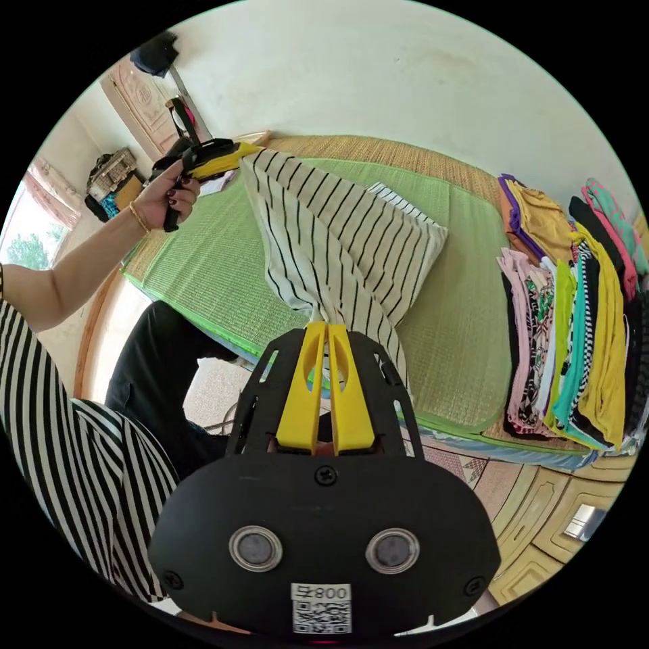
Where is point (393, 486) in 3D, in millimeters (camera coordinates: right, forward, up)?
(18, 42, -44)

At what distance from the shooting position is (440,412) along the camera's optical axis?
0.289 m

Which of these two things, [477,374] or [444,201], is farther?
[444,201]

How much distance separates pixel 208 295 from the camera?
42.7 cm

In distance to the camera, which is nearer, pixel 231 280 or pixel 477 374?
pixel 477 374

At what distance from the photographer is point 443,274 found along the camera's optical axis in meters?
0.367

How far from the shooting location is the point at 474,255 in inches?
14.77

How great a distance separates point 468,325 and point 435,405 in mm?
178

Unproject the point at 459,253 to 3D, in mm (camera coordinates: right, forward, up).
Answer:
(321, 380, 189)

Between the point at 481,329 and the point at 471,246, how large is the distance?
23.1 centimetres

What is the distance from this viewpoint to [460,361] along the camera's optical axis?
0.311 m

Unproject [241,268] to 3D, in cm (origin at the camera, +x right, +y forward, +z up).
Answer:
(-21.9, 43.8, 15.7)

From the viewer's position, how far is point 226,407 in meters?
0.935

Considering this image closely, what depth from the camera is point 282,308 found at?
1.271ft

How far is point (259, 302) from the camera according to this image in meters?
0.399

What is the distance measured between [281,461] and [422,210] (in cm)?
59.8

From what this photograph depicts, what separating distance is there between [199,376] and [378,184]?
1.329 metres

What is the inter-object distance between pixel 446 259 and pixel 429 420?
35.0 centimetres

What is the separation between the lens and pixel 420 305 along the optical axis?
354 mm

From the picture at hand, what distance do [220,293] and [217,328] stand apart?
0.092m
